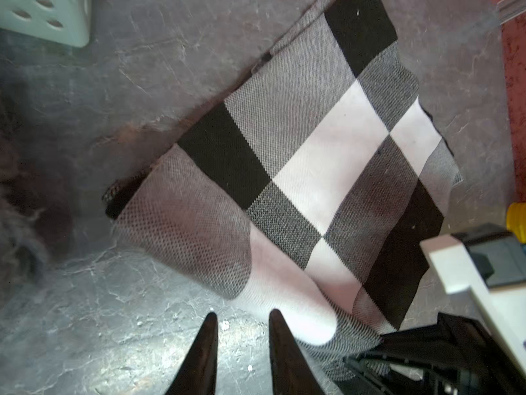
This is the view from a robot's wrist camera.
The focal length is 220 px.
true width of the grey fabric at pixel [280, 104] (meters): 0.08
the grey fabric at pixel [280, 104] distance to camera (meters): 0.22
